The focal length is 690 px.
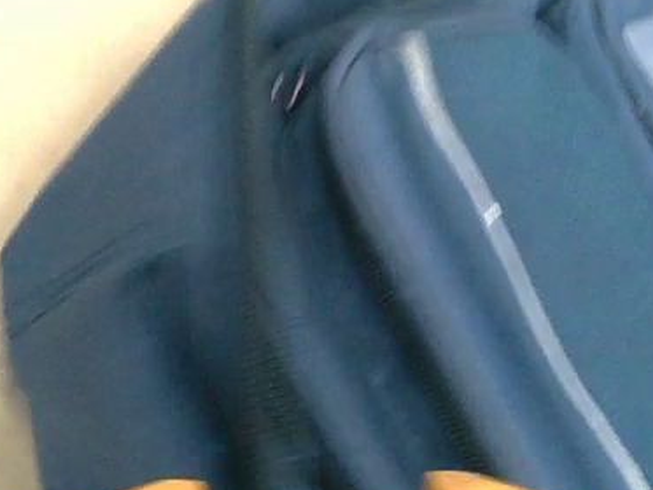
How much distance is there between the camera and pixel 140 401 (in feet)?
0.48

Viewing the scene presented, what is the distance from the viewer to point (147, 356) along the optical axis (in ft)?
0.49

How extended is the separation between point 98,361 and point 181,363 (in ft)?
0.06

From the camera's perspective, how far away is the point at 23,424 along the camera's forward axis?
16.8 cm

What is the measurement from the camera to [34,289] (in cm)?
16.2

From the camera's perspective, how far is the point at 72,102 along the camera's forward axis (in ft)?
0.63

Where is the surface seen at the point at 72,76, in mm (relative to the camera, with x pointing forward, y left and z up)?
(194, 73, 49)

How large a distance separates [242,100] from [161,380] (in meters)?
0.07

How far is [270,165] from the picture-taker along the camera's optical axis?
0.499 ft

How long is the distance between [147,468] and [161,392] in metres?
0.02

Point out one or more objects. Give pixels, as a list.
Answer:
- bag [505,244]

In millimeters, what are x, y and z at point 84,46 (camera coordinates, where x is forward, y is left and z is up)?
(199, 71, 58)

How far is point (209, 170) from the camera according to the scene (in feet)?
0.52

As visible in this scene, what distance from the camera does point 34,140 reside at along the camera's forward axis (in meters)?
0.18

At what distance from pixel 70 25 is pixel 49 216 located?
64mm
